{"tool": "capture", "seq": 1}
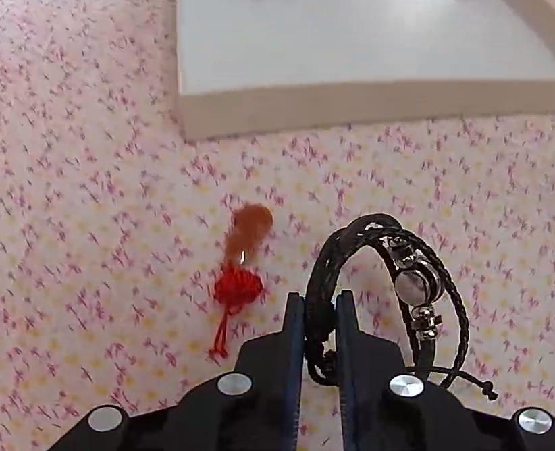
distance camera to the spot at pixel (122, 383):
0.156 metres.
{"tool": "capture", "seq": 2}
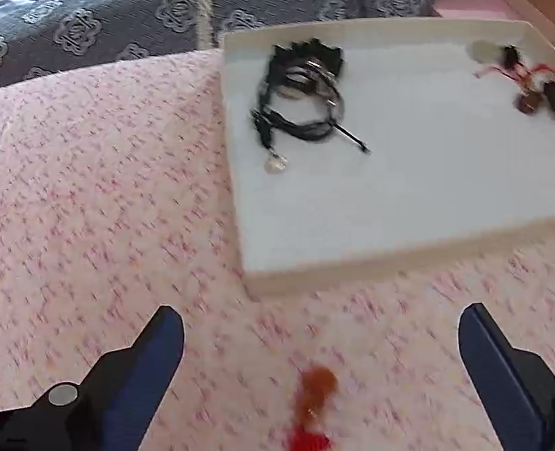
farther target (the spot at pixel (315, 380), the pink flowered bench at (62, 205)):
The pink flowered bench at (62, 205).
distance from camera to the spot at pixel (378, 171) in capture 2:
0.287 metres.
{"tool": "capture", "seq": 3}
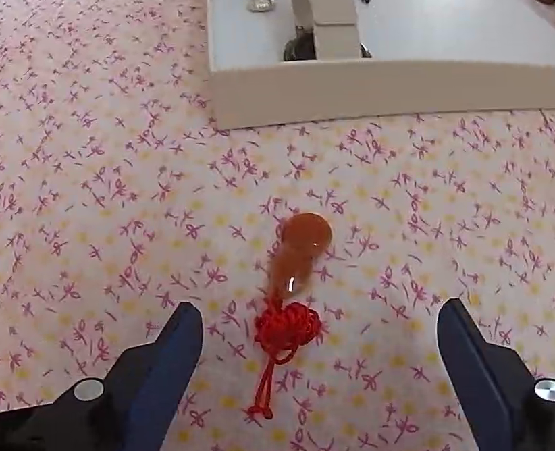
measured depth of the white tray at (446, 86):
0.166 metres.
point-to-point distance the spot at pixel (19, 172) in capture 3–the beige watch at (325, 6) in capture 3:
0.159 metres.
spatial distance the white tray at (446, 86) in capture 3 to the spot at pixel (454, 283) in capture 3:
0.087 metres.
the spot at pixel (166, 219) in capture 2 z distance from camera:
0.276 metres.
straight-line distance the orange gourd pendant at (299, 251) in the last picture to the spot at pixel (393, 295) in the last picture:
0.036 metres.
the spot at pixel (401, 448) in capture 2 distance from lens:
0.188 metres.
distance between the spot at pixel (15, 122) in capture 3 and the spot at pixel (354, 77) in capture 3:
0.168 metres.
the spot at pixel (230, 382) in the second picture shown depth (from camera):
0.215 metres.
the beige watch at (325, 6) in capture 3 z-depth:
0.167 metres.
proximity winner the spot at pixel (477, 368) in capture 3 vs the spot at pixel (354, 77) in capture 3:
The spot at pixel (477, 368) in capture 3.
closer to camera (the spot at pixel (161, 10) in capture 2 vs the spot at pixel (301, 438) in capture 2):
The spot at pixel (301, 438) in capture 2.
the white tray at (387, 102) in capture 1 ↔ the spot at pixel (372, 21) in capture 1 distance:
0.114 metres.
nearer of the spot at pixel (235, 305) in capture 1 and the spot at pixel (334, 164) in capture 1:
The spot at pixel (235, 305) in capture 1.
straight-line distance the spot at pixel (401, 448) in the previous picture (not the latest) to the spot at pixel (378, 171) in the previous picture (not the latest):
0.184 metres.
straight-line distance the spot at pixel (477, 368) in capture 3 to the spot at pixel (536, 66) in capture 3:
0.151 metres.
